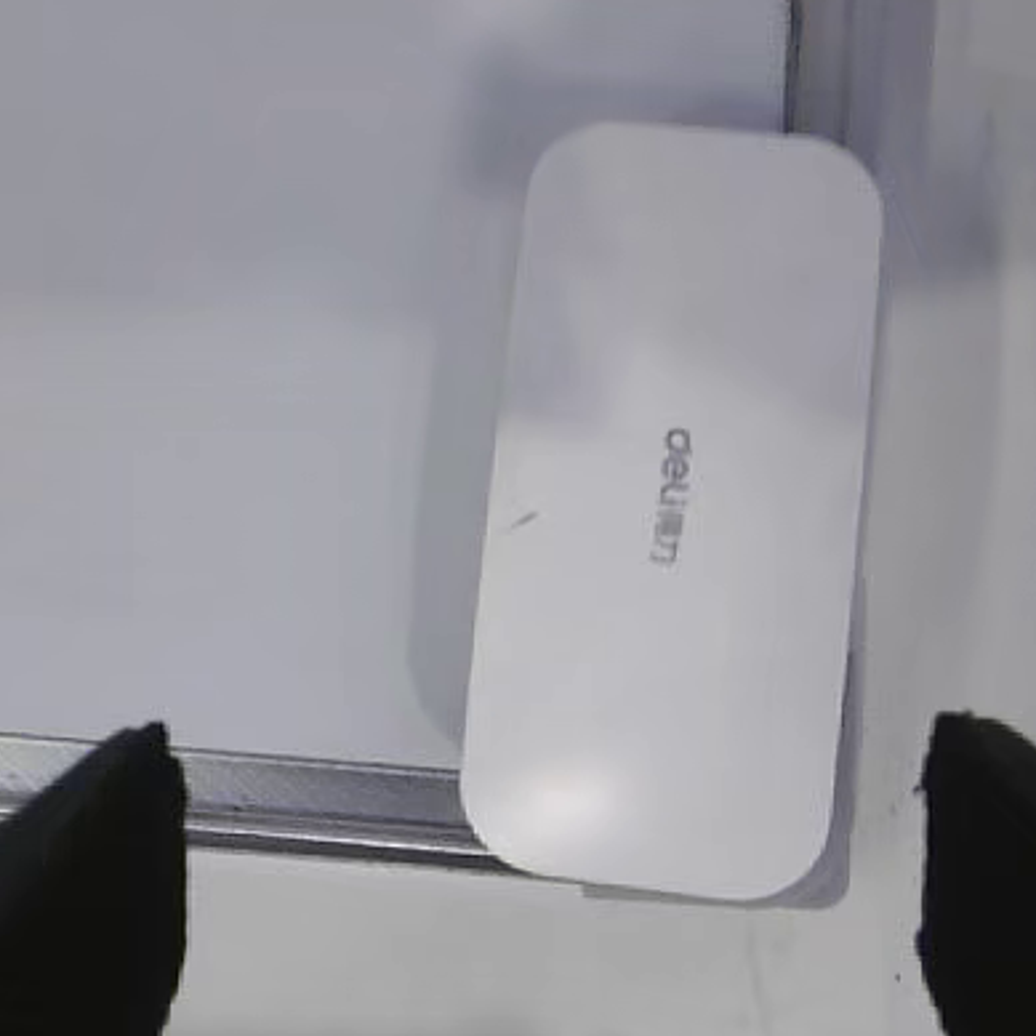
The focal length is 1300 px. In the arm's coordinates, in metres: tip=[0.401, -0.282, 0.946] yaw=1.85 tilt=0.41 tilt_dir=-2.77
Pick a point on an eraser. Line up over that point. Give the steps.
Eraser: pixel (672, 512)
Where the gripper would land: (558, 674)
Offset right in the picture ~ 0.018 m
Offset up in the picture ~ 0.027 m
Picture right, in the arm's axes = (cos(yaw), sin(yaw)) = (cos(1.85), sin(1.85)) = (-0.276, 0.961)
Picture up, in the arm's axes = (-sin(yaw), cos(yaw)) = (-0.961, -0.276)
Move = offset right * picture right + offset up * picture up = 0.018 * (-0.276, 0.961) + 0.027 * (-0.961, -0.276) = (-0.031, 0.010) m
Goal = tip + move = (0.401, -0.282) + (-0.031, 0.010) = (0.370, -0.272) m
Length of the move = sqrt((-0.031)**2 + 0.010**2) = 0.033 m
Already lined up (within 0.02 m)? 0.033 >= 0.02, so no
